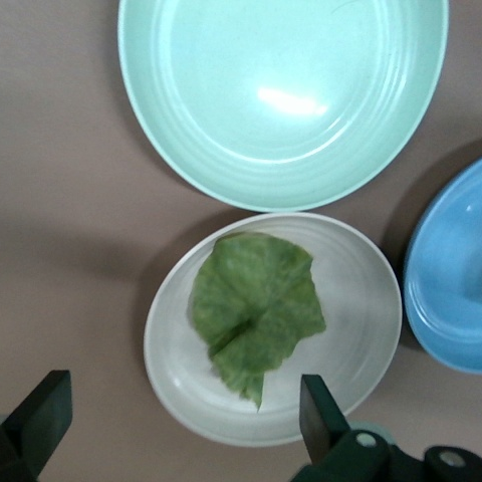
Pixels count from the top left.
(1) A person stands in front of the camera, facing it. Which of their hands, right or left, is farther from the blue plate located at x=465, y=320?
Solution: right
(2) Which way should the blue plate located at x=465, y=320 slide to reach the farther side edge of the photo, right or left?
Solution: left
